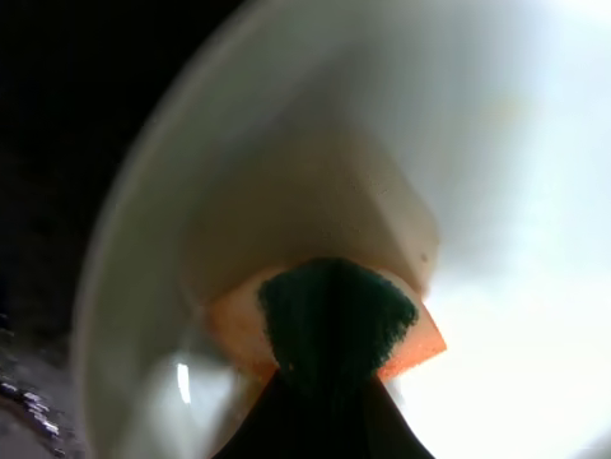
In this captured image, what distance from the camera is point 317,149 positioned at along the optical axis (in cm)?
8.7

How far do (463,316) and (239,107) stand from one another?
0.08 meters

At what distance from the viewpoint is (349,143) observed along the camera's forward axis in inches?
3.47

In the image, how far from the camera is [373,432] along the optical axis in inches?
2.38

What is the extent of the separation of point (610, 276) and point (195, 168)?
0.12 metres

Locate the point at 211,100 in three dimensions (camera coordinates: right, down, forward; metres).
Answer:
(-0.018, -0.025, 0.080)

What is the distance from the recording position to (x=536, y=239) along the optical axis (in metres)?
0.10

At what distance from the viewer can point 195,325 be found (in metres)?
0.10

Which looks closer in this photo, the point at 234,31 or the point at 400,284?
the point at 234,31

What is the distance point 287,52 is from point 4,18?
0.05 meters

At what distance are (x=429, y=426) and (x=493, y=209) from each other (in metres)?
0.07

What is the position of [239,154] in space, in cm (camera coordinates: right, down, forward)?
(-1.3, -1.5, 8.5)

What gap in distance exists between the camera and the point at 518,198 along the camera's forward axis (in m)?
0.10

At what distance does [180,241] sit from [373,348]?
0.05 metres

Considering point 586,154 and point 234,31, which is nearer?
point 234,31

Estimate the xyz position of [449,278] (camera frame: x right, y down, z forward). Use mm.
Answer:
(37, 13, 104)

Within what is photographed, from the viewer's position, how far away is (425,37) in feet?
0.27

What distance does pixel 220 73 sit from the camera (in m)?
0.08

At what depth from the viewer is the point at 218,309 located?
0.311ft

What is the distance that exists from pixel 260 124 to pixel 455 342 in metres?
0.08
